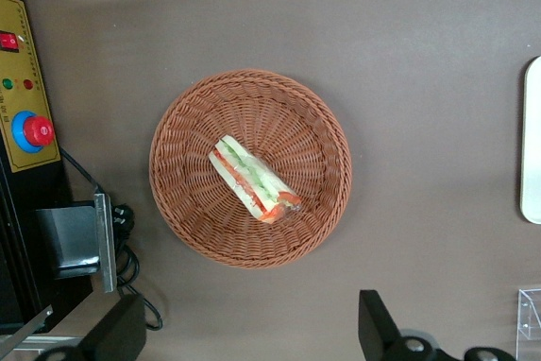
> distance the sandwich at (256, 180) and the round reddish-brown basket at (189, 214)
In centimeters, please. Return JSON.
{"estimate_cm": 15.3}
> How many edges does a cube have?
A cube has 12 edges.
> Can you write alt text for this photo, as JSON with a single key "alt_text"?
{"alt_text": "Top-down view of a sandwich in a round wicker basket, with a black and gold machine at the left"}
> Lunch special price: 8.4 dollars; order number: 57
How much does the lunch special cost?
The lunch special costs 8.4 dollars.
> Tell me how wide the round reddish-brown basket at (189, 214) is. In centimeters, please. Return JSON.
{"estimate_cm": 29.3}
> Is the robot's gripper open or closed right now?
The gripper is open, with its two black fingers spread wide apart.
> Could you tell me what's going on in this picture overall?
A round woven basket holding a sandwich sits on a plain grey-brown surface, seen from above. On the left is a black machine with a gold control panel, a red knob on a blue ring and a black cable. Parts of a white object and a clear one show at the right edge, and two black gripper fingers reach in from the bottom.
